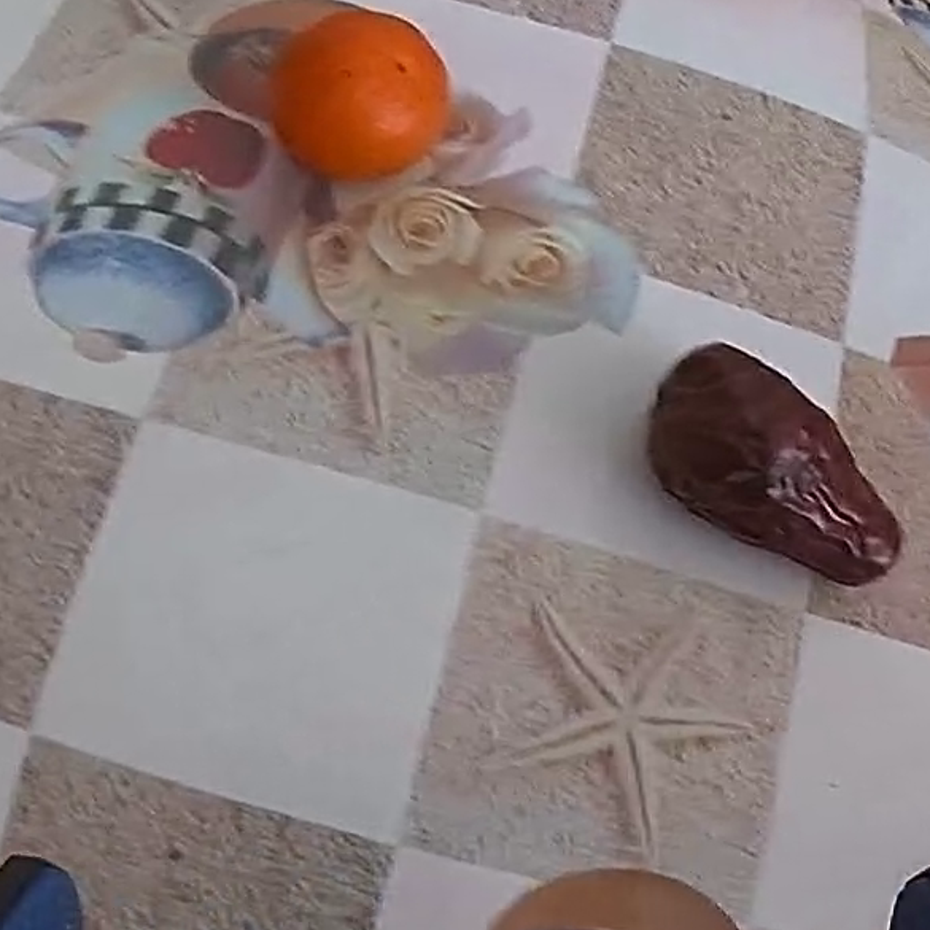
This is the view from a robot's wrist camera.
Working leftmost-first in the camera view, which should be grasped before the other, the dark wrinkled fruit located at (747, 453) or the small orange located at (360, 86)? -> the small orange
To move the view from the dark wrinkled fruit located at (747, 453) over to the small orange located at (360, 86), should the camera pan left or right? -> left
